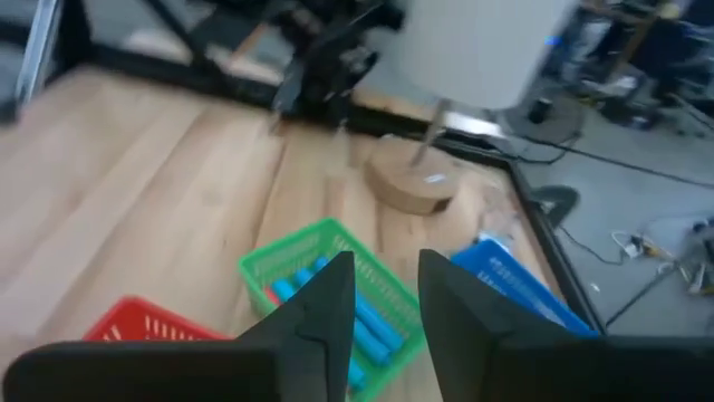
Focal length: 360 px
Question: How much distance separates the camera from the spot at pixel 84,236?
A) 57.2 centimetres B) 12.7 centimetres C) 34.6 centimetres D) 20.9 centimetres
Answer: C) 34.6 centimetres

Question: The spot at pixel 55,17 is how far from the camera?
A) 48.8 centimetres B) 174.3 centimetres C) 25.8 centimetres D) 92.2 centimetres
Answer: A) 48.8 centimetres

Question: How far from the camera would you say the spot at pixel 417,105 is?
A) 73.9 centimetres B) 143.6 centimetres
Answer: A) 73.9 centimetres

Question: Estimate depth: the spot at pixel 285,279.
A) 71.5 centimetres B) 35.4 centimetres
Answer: B) 35.4 centimetres

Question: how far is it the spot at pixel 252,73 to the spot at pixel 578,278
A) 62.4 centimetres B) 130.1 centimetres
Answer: A) 62.4 centimetres

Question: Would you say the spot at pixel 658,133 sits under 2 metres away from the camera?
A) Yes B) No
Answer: B) No

